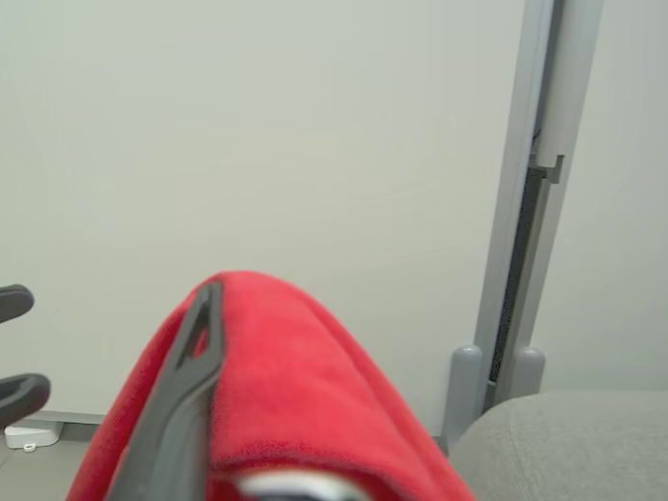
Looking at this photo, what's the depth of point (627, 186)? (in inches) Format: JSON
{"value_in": 25.4}
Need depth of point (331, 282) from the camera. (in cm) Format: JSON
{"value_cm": 67.1}
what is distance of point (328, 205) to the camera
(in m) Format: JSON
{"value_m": 0.635}
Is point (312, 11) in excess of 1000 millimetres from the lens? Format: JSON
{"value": false}
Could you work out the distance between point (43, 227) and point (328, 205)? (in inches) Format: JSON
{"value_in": 16.1}
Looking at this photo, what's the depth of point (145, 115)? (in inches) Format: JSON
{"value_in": 22.9}
